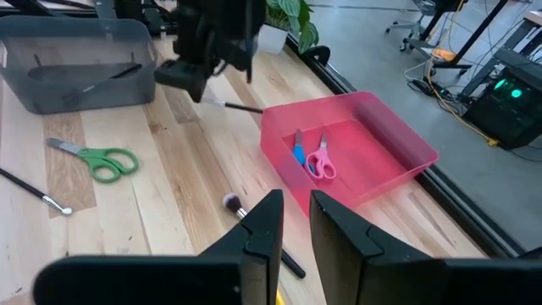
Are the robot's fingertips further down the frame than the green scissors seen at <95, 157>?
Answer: Yes.
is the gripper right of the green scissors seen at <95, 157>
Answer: Yes.
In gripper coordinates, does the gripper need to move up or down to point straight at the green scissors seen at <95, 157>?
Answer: Down.
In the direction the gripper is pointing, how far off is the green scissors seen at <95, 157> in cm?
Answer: Around 24.8 cm.
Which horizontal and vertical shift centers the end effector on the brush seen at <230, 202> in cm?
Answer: Left by 6.4 cm, then down by 13.1 cm.
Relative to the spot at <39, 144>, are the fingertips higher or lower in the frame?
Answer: Lower.
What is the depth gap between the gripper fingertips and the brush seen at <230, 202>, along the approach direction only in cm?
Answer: Around 22.2 cm.
